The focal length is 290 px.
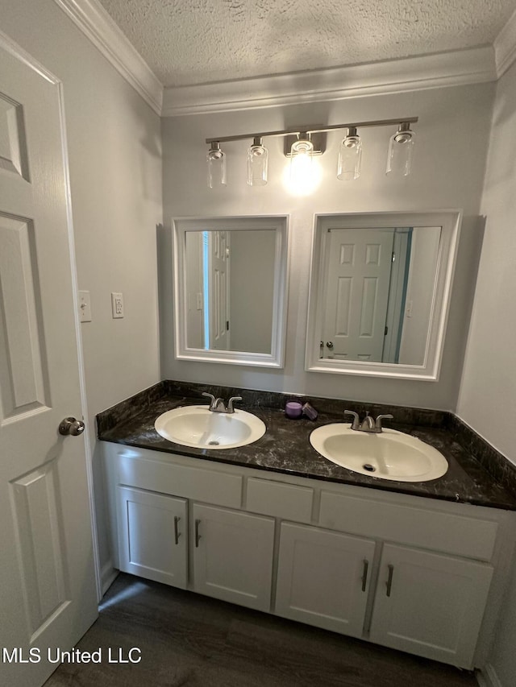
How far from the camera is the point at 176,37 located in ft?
3.67

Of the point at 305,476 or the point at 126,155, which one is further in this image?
the point at 126,155

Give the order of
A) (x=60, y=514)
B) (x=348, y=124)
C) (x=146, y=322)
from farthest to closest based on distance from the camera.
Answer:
(x=146, y=322), (x=348, y=124), (x=60, y=514)

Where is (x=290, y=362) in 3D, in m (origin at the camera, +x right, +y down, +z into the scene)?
(0.18, 0.10, 1.55)

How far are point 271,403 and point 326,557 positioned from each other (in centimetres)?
71

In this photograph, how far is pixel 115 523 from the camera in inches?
52.1

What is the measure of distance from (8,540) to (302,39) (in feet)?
6.54

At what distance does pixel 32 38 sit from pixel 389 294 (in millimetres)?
1581

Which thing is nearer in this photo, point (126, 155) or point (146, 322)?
point (126, 155)

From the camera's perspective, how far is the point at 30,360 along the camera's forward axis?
2.90 ft

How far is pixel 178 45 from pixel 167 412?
1.60m

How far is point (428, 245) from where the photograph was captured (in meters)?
1.34

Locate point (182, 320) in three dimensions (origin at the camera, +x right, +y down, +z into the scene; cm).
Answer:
(-44, -13, 166)

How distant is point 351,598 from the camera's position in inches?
43.3

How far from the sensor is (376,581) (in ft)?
3.51

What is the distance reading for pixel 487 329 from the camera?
3.85ft

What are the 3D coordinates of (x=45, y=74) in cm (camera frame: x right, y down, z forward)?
(-64, -81, 87)

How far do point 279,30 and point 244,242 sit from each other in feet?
2.59

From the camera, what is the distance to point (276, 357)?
1556 mm

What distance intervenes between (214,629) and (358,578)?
0.66 metres

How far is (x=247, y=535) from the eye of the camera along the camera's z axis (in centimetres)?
116

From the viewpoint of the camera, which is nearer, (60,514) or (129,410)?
(60,514)

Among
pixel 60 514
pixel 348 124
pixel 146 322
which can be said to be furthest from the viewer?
pixel 146 322
